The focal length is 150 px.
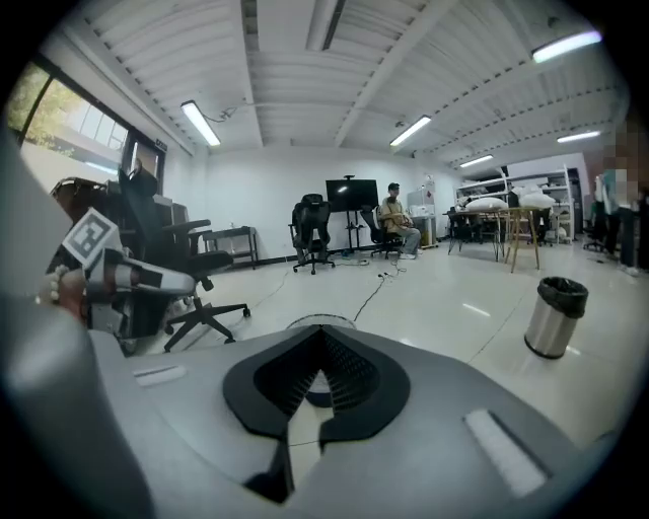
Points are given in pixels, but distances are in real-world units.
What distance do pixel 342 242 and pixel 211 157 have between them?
377.4 cm

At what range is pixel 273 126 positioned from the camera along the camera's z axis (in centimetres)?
254.3

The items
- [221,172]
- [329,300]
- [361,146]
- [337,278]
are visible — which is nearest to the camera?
[329,300]

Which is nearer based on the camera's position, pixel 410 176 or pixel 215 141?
pixel 215 141

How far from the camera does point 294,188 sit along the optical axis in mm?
3275

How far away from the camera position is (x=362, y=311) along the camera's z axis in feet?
3.30

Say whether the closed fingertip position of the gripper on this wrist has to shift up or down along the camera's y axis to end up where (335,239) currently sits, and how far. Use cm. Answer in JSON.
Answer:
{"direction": "up", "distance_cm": 37.5}

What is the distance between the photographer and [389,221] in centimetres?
250.8

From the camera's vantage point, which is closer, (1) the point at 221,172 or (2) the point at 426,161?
(1) the point at 221,172

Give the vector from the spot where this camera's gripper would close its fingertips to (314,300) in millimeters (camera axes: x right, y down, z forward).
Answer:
(-73, 351, 1168)

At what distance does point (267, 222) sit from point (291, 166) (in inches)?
55.81

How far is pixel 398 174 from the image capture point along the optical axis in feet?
12.34

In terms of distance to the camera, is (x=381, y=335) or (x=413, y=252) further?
(x=413, y=252)

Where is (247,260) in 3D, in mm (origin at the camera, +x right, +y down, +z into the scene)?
(-1696, 145, 3194)

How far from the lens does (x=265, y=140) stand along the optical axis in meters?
2.97

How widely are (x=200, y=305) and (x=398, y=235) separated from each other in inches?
111.48

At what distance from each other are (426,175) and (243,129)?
4.98 meters

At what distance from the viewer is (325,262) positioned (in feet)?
8.02

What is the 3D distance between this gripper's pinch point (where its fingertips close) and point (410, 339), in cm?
80.6

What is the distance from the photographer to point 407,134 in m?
2.37

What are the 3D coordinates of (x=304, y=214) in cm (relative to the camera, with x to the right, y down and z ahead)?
(-27.6, -55.7, 212.2)

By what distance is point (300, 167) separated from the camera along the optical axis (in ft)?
10.71

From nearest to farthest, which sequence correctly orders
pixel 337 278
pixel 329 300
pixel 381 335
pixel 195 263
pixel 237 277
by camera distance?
pixel 195 263
pixel 381 335
pixel 329 300
pixel 337 278
pixel 237 277

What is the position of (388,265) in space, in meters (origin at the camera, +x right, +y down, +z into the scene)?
(0.950, 0.170, 2.138)

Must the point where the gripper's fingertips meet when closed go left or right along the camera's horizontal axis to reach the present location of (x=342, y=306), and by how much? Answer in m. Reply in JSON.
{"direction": "right", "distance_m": 0.145}

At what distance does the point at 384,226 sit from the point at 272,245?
2.35m

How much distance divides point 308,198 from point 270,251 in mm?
1652
